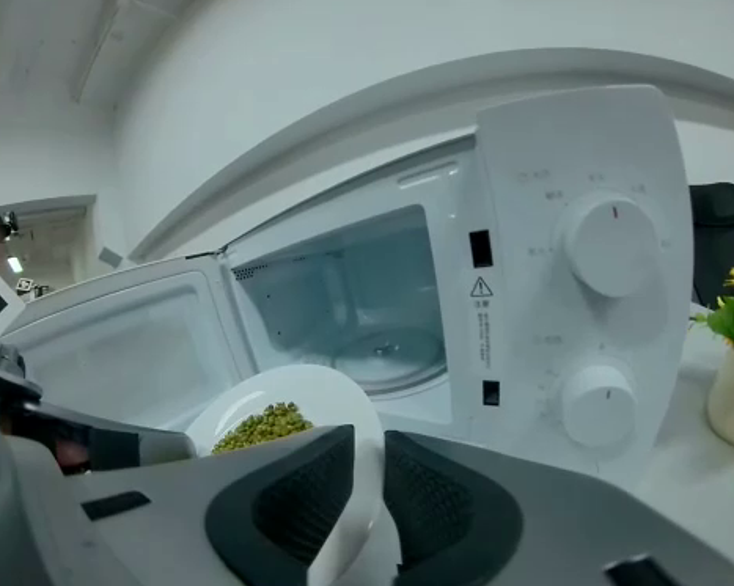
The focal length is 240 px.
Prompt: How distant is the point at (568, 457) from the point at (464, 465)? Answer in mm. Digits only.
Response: 108

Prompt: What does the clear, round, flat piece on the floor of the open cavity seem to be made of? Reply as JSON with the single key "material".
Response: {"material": "glass"}

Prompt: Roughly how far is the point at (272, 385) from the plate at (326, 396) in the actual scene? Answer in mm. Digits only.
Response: 43

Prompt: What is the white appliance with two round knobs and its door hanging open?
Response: It is a microwave oven.

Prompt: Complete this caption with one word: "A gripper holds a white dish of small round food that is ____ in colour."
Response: Green

